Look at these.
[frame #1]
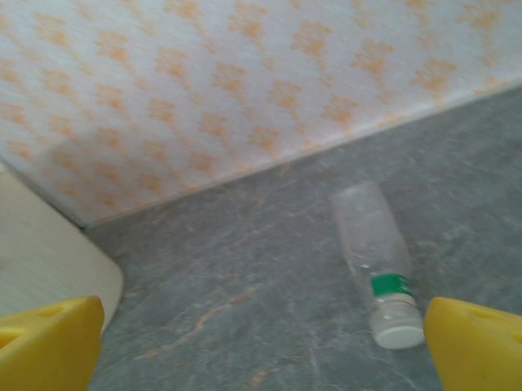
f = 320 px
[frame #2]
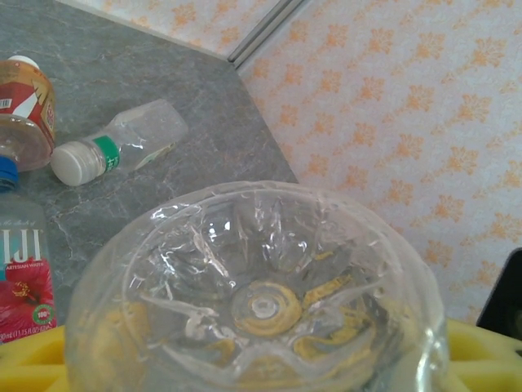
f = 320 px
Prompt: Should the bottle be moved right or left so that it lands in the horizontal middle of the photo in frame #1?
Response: left

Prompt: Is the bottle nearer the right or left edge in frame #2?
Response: left

